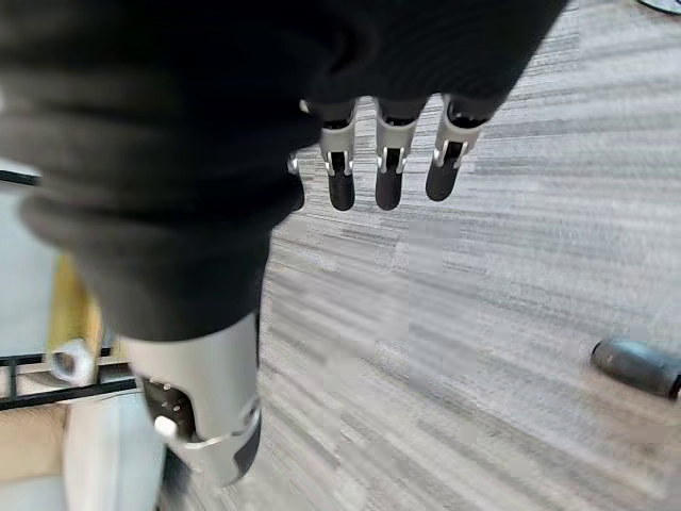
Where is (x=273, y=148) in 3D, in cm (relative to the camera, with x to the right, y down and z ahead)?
(-0.9, -2.1, 5.9)

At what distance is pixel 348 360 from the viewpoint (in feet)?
2.866

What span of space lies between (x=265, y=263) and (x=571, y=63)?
755 mm

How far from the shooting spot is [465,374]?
0.661m

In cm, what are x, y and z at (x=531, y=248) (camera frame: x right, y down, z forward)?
(37.2, -3.7, 60.1)

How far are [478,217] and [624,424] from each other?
404mm

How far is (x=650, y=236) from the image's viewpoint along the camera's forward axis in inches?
19.35

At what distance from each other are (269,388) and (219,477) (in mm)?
1089

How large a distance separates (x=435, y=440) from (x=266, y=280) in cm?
71.1

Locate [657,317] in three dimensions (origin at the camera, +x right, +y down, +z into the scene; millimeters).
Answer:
(483, 71, 479)

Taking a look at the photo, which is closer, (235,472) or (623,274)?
(235,472)

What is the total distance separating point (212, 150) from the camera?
0.165ft

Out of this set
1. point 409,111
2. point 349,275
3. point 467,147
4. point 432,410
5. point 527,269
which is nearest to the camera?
point 409,111

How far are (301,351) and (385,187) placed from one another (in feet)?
2.925

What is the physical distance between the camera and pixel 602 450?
19.90 inches

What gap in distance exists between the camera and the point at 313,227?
1.008 meters

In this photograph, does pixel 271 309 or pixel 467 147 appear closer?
pixel 467 147

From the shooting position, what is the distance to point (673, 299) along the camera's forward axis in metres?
0.468

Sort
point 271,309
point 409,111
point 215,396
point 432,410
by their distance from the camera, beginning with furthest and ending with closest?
point 271,309, point 432,410, point 409,111, point 215,396

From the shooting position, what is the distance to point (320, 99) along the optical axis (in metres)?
0.077

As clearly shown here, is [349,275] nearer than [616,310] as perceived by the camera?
No

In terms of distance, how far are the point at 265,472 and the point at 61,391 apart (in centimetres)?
63.3

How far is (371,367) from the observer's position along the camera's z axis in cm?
81.8
